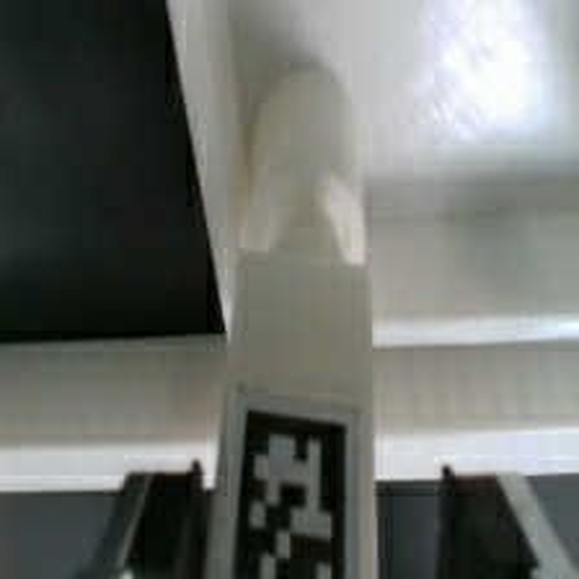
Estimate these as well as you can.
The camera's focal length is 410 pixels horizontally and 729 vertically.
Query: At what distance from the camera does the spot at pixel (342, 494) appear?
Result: About 8.2 centimetres
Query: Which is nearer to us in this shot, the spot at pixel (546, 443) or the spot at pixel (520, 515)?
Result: The spot at pixel (520, 515)
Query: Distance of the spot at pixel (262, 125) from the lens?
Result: About 12.4 centimetres
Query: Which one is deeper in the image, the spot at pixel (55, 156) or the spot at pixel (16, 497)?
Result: The spot at pixel (16, 497)
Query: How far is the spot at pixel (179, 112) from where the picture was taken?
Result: About 13.0 centimetres
